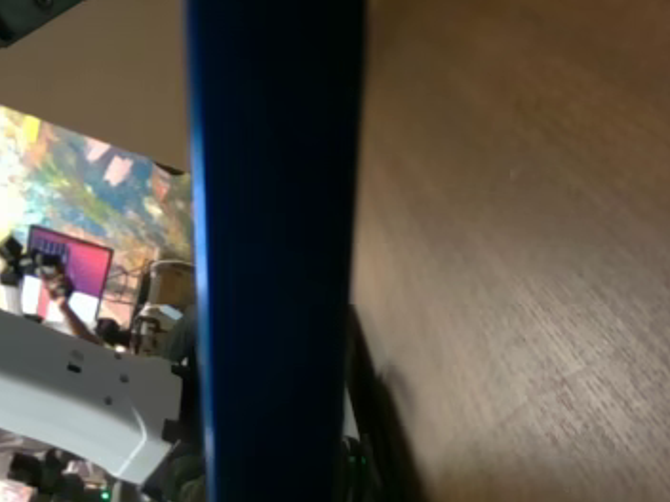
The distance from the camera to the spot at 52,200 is 241.9cm.
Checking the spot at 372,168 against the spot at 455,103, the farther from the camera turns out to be the spot at 372,168.
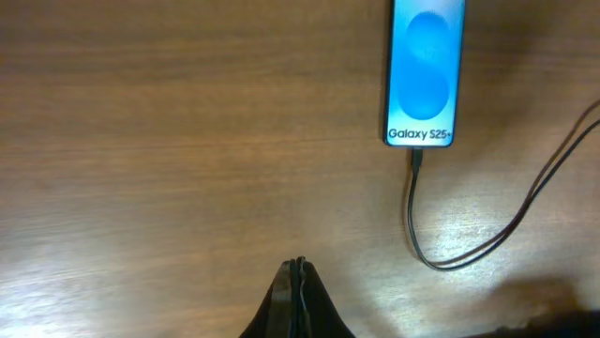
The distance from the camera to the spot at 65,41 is 24.9cm.
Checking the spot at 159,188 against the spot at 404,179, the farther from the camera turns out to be the spot at 404,179.
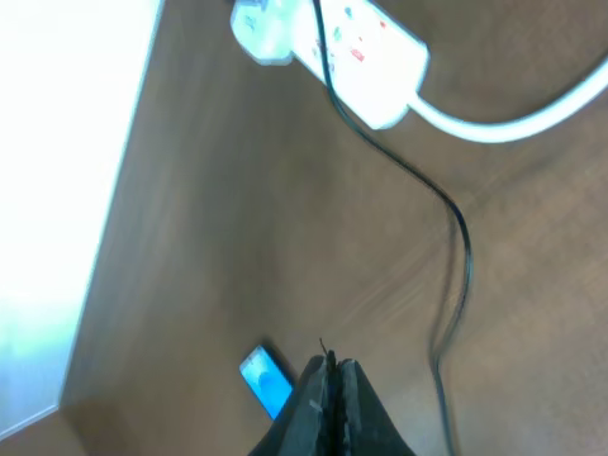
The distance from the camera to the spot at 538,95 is 25.8cm.
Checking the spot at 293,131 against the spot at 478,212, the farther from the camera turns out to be the spot at 293,131.
